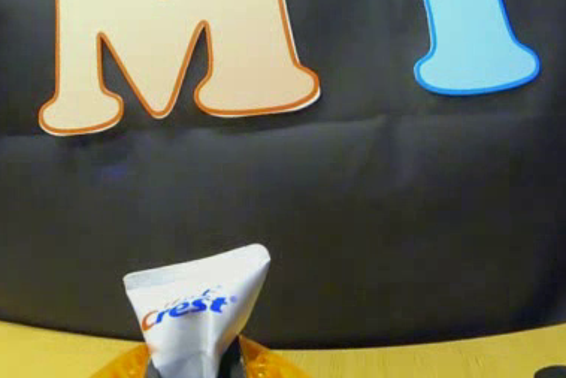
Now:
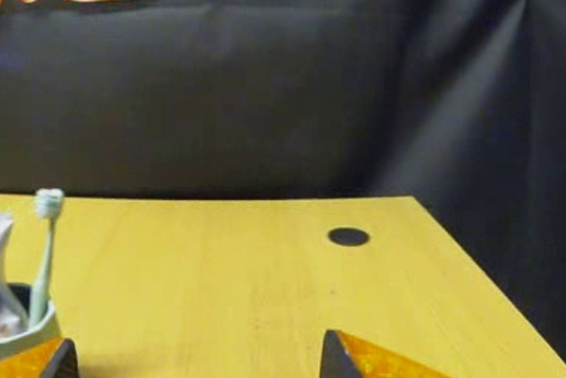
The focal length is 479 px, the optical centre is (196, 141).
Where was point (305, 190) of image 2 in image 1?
[492, 327]
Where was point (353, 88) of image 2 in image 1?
[547, 205]
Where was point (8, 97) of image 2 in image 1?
[136, 232]
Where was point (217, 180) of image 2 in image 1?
[393, 326]
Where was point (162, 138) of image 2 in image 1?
[329, 281]
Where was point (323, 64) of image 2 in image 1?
[516, 180]
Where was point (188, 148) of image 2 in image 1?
[362, 292]
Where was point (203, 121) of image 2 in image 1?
[381, 260]
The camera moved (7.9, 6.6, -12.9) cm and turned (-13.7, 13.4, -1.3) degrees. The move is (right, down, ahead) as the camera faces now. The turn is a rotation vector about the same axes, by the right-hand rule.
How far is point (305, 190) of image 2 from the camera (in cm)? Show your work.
Same point in image 1: (492, 327)
Lens distortion: too large to triangulate
Estimated depth ≈ 77.4 cm
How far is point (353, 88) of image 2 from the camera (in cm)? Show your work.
Same point in image 1: (547, 205)
Lens distortion: too large to triangulate
Estimated depth ≈ 71.9 cm
